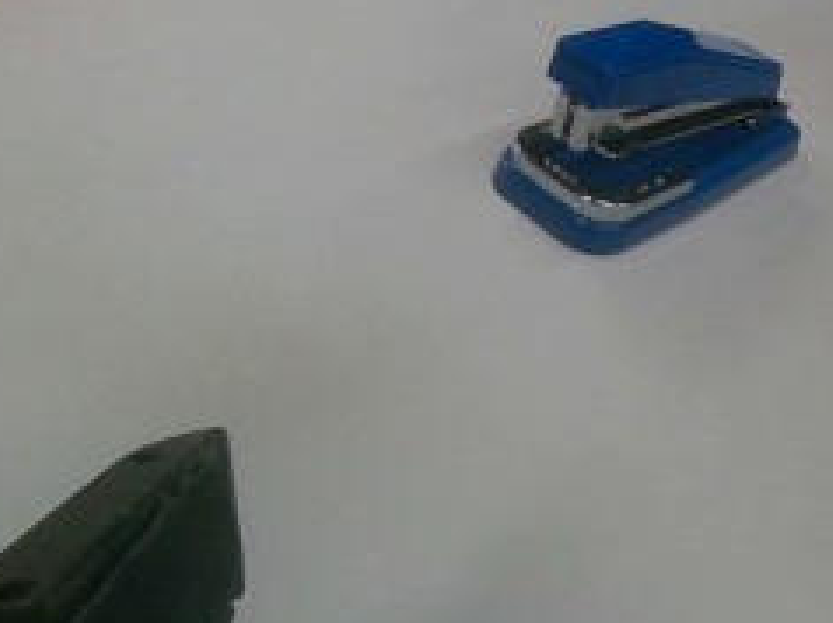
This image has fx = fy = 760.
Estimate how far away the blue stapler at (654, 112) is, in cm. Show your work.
True span ≈ 11.3 cm
Opposite edges: (499, 191), (768, 56)
Span in the image = √((768 - 499)² + (191 - 56)²) = 301 px
Distance from the camera = focal length · true span / span in the image = 760 · 11.3 / 301 = 28.5 cm
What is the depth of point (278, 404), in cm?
19.4
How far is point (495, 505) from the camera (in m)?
0.184
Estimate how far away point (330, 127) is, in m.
0.278
